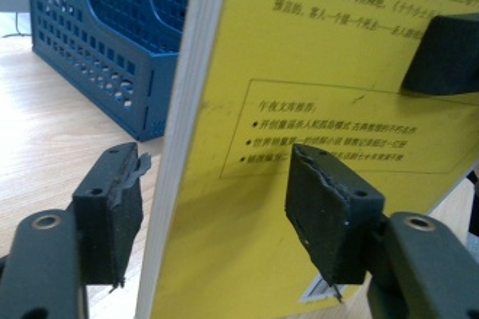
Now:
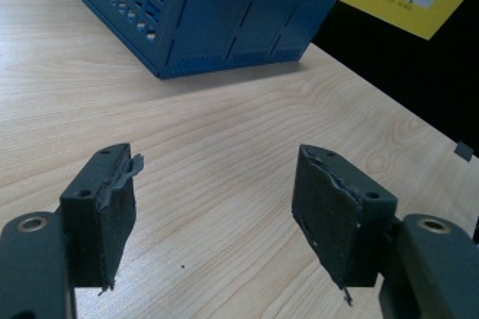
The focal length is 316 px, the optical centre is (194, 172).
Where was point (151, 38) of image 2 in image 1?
[128, 105]
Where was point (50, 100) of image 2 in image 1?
[37, 177]
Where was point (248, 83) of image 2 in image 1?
hidden
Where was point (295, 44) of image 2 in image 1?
hidden
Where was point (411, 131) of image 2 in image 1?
hidden
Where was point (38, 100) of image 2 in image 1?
[26, 178]
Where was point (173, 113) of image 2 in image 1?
[153, 173]
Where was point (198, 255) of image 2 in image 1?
hidden
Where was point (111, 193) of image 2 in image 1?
on the gripper
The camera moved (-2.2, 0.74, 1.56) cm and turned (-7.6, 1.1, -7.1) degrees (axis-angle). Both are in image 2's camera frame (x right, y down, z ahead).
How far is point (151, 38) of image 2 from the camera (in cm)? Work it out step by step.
Same point in image 1: (128, 105)
Lens distortion: small
With the camera's turn undone = (128, 105) rotated by (7.6, -1.1, 7.1) degrees = (131, 51)
Shift in x = 131 - 151 = -20 px
Pixels from centre = 131 - 194 = -63 px
Depth = (focal length × move right - pixels from centre × move ahead) / shift = (316 × (-2.2) - (-63) × 1.56) / (-20) = (-695.2 - (-98.28)) / (-20) = -596.92 / (-20) = 29.8 cm
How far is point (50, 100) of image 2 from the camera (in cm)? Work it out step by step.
Same point in image 1: (37, 177)
Lens distortion: small
With the camera's turn undone = (37, 177) rotated by (7.6, -1.1, 7.1) degrees = (31, 115)
Shift in x = 31 - 50 = -19 px
Pixels from centre = 31 - 194 = -163 px
Depth = (focal length × move right - pixels from centre × move ahead) / shift = (316 × (-2.2) - (-163) × 1.56) / (-19) = (-695.2 - (-254.28)) / (-19) = -440.92 / (-19) = 23.2 cm
